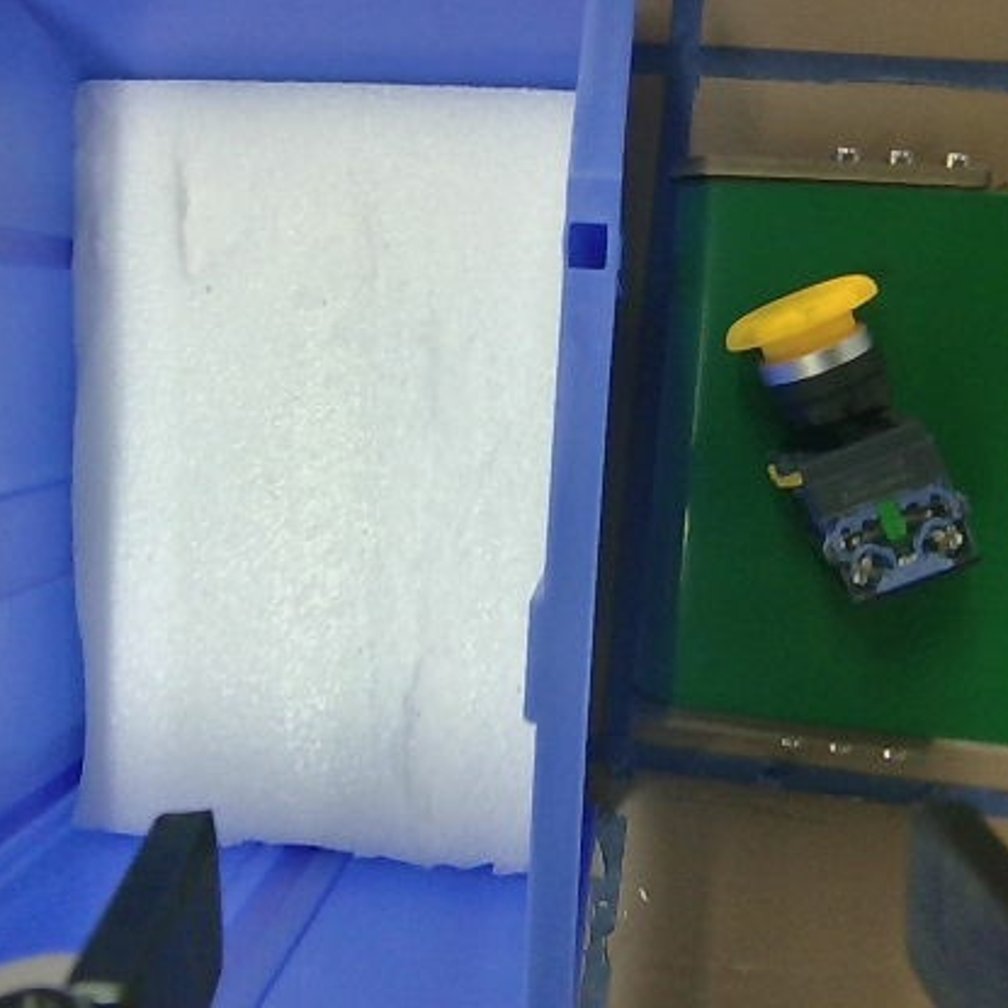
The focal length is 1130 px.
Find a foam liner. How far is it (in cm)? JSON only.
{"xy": [321, 265], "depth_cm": 36.5}
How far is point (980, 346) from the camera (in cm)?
29.8
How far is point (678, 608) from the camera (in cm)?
31.6
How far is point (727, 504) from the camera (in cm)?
31.1
